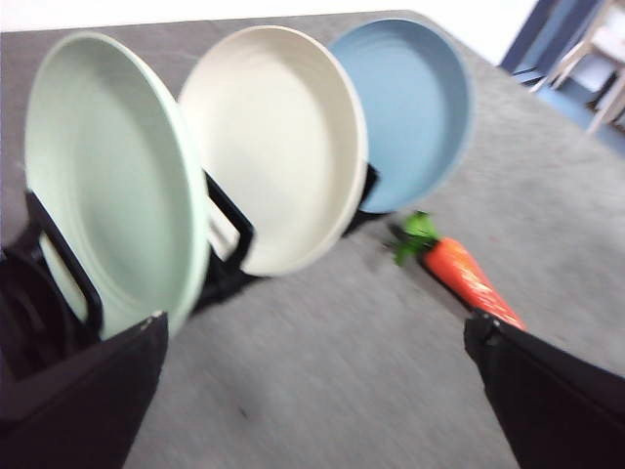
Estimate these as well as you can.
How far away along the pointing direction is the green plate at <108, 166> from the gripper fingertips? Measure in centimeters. Roughly 20.0 centimeters.
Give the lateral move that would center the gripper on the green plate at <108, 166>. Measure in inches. About 5.9 inches left.
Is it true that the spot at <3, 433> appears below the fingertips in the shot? Yes.
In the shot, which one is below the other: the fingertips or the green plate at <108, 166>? In the shot, the fingertips are below the green plate at <108, 166>.
